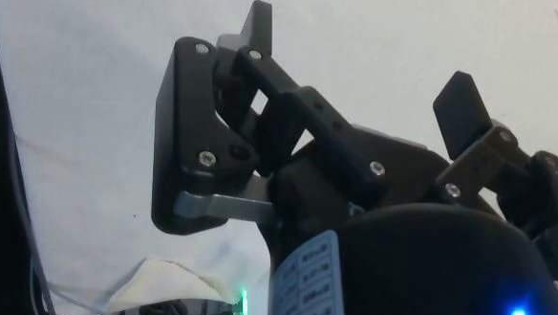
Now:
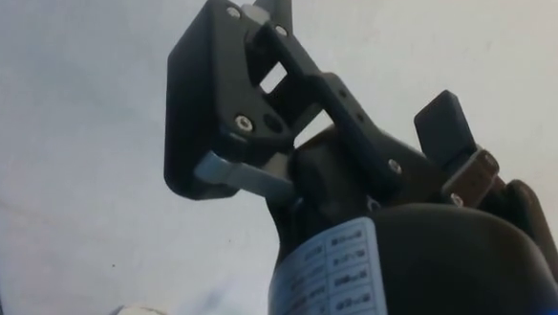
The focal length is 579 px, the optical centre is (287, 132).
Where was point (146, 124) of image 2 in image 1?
[153, 75]
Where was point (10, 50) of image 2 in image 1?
[40, 10]
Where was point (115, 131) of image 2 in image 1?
[128, 82]
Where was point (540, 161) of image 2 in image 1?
[503, 98]
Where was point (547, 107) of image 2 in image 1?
[499, 44]
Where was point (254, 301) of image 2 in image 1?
[262, 250]
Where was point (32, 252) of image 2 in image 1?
[65, 203]
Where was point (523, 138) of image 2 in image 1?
[483, 76]
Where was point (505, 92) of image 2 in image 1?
[459, 31]
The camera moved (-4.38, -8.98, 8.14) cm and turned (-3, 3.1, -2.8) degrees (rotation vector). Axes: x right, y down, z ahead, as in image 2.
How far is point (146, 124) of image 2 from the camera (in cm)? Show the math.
Match in image 1: (153, 75)
Lens distortion: small
With the camera's turn undone = (153, 75) rotated by (3, -3.1, 2.8) degrees = (122, 36)
Shift in y = 36 - 124 = -88 px
Pixels from centre = 36 - 132 = -96 px
Depth = (focal length · move down - pixels from centre · move ahead) / shift = (579 · (-8.98) - (-96) · 8.14) / (-88) = (-5199.42 - (-781.44)) / (-88) = -4417.98 / (-88) = 50.2 cm
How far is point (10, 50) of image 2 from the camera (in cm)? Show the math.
Match in image 1: (40, 10)
Lens distortion: small
With the camera's turn undone = (40, 10) rotated by (3, -3.1, 2.8) degrees = (6, -39)
Shift in y = -39 - 50 = -89 px
Pixels from centre = -39 - 132 = -171 px
Depth = (focal length · move down - pixels from centre · move ahead) / shift = (579 · (-8.98) - (-171) · 8.14) / (-89) = (-5199.42 - (-1391.94)) / (-89) = -3807.48 / (-89) = 42.8 cm
